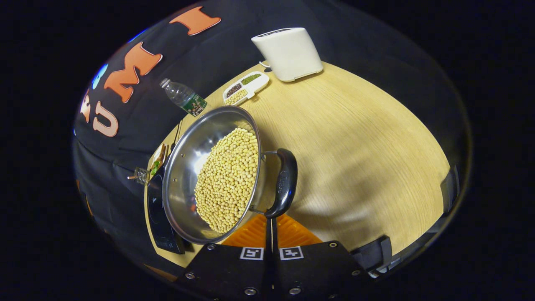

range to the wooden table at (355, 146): 155 mm
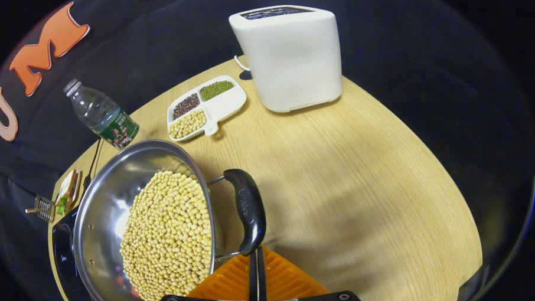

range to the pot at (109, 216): 207 mm
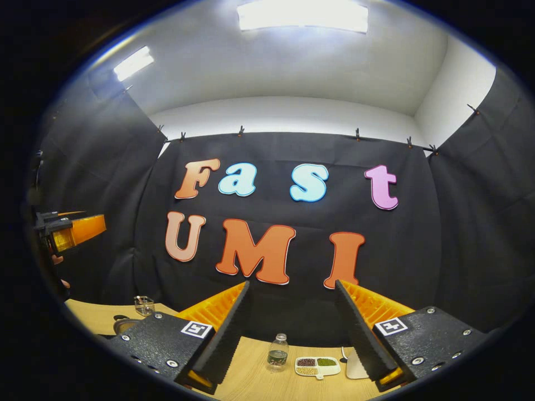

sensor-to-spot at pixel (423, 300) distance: 463 mm
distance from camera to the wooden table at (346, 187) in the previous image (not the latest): 177 mm
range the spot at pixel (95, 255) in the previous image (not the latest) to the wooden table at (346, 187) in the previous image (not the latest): 348 mm
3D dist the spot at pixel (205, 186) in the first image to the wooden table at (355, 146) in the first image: 267 mm
